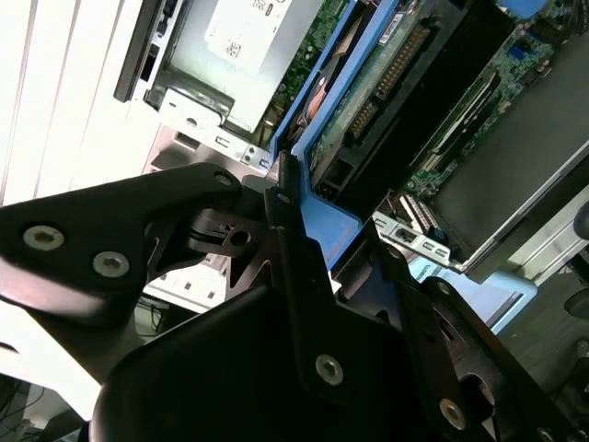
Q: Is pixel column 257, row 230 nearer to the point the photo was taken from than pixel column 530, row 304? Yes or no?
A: Yes.
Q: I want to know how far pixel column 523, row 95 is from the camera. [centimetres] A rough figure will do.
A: Pixel column 523, row 95 has a depth from the camera of 40 cm.
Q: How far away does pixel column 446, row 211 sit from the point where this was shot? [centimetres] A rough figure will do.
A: Looking through the camera, pixel column 446, row 211 is about 43 cm away.
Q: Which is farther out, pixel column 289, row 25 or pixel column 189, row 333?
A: Between pixel column 289, row 25 and pixel column 189, row 333, the more distant from the lens is pixel column 289, row 25.
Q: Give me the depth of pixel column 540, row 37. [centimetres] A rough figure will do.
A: Pixel column 540, row 37 sits 38 cm from the camera.
